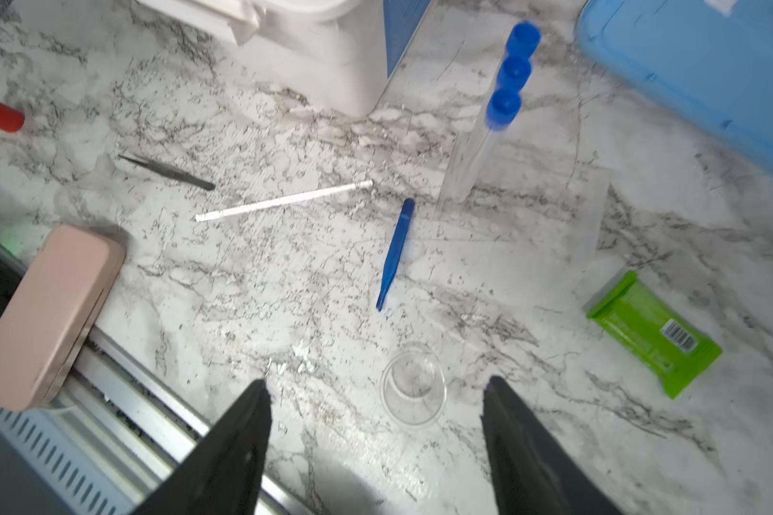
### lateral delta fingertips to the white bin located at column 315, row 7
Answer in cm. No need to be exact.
3 cm to the left.

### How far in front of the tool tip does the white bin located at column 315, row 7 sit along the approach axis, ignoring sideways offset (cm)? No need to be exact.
15 cm.

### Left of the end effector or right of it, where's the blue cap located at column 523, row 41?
Right.

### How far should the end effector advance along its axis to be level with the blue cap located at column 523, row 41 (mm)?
126 mm.

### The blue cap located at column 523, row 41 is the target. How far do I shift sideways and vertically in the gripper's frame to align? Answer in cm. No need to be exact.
8 cm to the right, 9 cm up.

